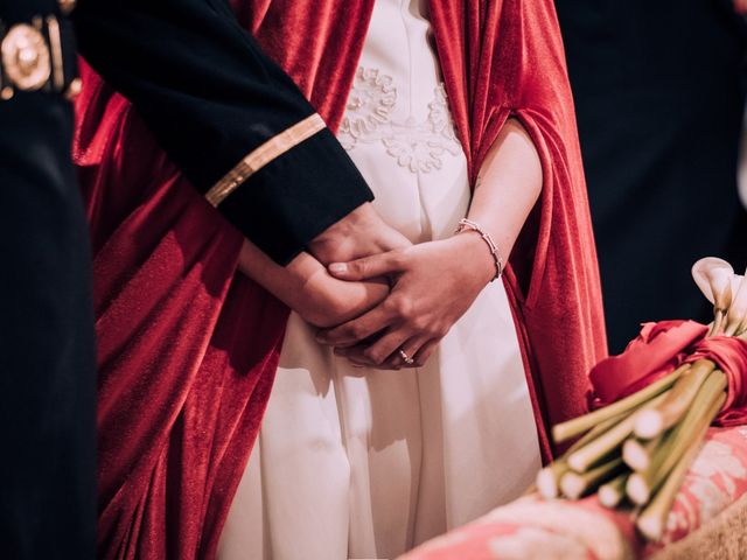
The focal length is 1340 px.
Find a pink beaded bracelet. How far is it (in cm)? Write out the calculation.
Pixel: (487, 239)
Endpoints: (463, 218), (502, 273)
Size in the image = √((502 - 463)² + (273 - 218)²) = 67 px
True size ≈ 6.3 cm
Depth = focal length × true size / size in the image = 1340 × 6.3 / 67 = 126.0 cm
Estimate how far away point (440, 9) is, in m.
1.32
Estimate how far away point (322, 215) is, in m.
1.18
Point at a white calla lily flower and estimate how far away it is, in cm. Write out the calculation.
Pixel: (714, 280)
Endpoints: (704, 258), (726, 308)
Size in the image = √((726 - 704)² + (308 - 258)²) = 55 px
True size ≈ 5.6 cm
Depth = focal length × true size / size in the image = 1340 × 5.6 / 55 = 136.4 cm
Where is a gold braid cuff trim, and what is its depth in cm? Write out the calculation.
Pixel: (264, 156)
Endpoints: (207, 198), (320, 117)
Size in the image = √((320 - 207)² + (198 - 117)²) = 139 px
True size ≈ 12.1 cm
Depth = focal length × true size / size in the image = 1340 × 12.1 / 139 = 116.6 cm
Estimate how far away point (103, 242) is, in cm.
122.1
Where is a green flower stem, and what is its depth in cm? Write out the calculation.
Pixel: (675, 481)
Endpoints: (644, 536), (721, 394)
Size in the image = √((721 - 644)² + (536 - 394)²) = 162 px
True size ≈ 12.0 cm
Depth = focal length × true size / size in the image = 1340 × 12.0 / 162 = 99.3 cm
